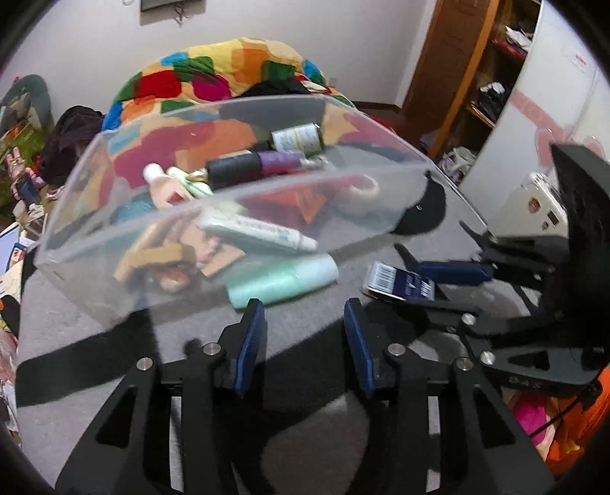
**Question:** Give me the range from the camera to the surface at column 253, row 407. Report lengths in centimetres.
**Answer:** Roughly 10.1 centimetres.

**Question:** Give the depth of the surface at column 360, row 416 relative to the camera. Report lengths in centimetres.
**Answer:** Roughly 10.1 centimetres.

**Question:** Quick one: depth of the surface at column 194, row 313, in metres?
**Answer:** Roughly 0.131 metres.

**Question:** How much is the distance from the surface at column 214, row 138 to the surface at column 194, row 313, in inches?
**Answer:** Roughly 6.8 inches.

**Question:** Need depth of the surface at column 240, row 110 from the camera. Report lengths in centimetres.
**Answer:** Roughly 20.1 centimetres.

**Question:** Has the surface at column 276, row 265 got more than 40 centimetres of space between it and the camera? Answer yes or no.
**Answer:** No.

